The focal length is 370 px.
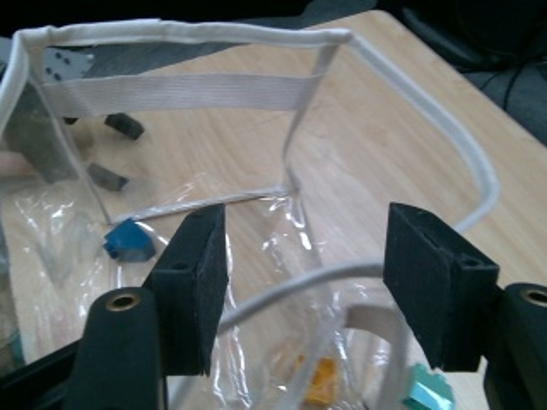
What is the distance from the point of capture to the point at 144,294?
6.7 centimetres

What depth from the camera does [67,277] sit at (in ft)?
1.12

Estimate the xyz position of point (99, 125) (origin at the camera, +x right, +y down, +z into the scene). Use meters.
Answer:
(-0.208, -0.095, 0.445)

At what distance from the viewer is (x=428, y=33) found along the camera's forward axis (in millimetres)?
1577

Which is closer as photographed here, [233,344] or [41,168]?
[233,344]

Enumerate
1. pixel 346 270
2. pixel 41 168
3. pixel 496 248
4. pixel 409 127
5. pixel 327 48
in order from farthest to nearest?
pixel 409 127
pixel 496 248
pixel 41 168
pixel 327 48
pixel 346 270

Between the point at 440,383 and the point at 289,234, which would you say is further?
the point at 289,234

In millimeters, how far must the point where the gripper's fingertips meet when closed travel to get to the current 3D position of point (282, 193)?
290

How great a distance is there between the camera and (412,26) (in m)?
1.59

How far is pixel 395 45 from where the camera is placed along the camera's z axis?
0.56m

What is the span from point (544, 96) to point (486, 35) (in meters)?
0.35

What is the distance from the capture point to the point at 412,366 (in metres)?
0.31

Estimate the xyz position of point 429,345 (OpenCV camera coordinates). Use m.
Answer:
(0.034, 0.030, 0.079)

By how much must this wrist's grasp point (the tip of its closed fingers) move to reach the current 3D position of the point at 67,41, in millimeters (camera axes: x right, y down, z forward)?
(-124, -98, 94)

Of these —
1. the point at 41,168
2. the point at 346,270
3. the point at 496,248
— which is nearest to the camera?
the point at 346,270

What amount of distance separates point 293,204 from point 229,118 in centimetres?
14.6

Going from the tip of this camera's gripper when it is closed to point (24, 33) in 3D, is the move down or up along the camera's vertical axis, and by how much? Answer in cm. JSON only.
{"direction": "up", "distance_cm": 9.6}

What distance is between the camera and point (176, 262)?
7.2 centimetres

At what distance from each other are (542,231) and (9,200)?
0.56 m

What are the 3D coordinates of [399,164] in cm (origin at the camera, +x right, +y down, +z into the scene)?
(14.6, -4.7, 43.1)

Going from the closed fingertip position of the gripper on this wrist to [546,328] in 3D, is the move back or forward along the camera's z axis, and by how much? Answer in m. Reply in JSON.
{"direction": "back", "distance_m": 0.055}

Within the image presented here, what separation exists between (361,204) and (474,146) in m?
0.19

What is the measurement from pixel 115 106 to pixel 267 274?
0.637 ft

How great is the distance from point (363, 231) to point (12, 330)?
33.1 cm

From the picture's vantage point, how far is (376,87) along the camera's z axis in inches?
19.80

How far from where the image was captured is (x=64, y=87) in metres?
0.23

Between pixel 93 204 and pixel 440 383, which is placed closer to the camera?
pixel 440 383
